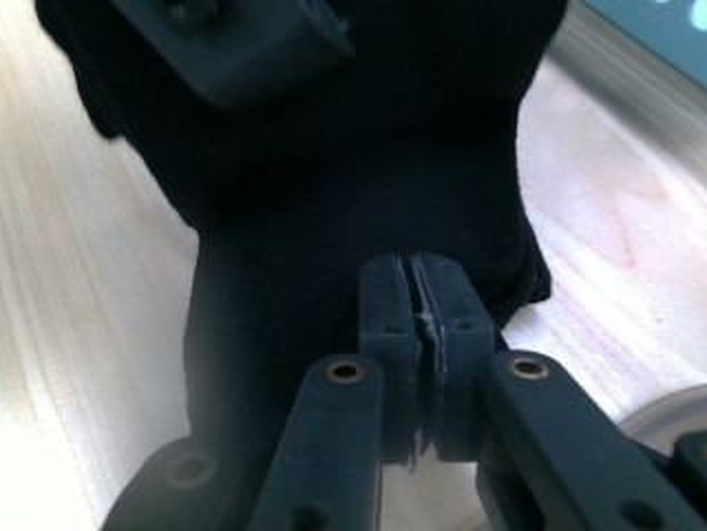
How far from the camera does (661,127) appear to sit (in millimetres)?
140

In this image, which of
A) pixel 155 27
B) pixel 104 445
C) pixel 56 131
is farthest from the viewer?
pixel 56 131

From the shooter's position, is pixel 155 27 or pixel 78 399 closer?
pixel 155 27

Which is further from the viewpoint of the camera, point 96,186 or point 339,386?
point 96,186

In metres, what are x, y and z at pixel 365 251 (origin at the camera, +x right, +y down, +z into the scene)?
(0.003, -0.003, 0.098)

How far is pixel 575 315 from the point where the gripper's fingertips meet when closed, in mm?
48

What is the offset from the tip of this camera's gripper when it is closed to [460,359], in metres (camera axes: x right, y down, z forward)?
(0.005, 0.008, -0.040)

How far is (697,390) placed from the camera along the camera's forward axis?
0.366 ft

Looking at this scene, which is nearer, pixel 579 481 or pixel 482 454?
pixel 579 481

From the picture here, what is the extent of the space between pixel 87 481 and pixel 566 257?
0.140 m

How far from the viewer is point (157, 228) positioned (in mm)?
154

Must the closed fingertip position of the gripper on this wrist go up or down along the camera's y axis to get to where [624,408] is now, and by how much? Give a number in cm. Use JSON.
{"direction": "down", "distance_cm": 2.8}

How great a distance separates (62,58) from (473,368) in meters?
0.206

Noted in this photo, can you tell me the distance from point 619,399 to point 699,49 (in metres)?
0.103

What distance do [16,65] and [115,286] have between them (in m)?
0.119

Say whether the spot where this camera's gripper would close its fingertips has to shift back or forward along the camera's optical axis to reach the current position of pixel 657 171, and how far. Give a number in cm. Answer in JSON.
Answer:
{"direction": "forward", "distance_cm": 2.3}

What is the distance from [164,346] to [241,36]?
0.096m

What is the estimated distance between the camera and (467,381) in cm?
7.3

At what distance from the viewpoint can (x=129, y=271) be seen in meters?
0.149

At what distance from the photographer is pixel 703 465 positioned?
5.1 centimetres

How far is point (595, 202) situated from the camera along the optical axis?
134 mm

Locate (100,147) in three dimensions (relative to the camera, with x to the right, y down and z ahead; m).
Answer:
(-0.089, -0.042, 0.171)

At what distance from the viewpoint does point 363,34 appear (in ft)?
0.259

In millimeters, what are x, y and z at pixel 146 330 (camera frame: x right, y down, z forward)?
(-60, 19, 140)

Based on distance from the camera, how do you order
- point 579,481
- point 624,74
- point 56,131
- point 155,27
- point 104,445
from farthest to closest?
1. point 56,131
2. point 624,74
3. point 104,445
4. point 155,27
5. point 579,481

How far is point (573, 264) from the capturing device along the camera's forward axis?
0.420 feet

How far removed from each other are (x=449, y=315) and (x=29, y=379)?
0.129m
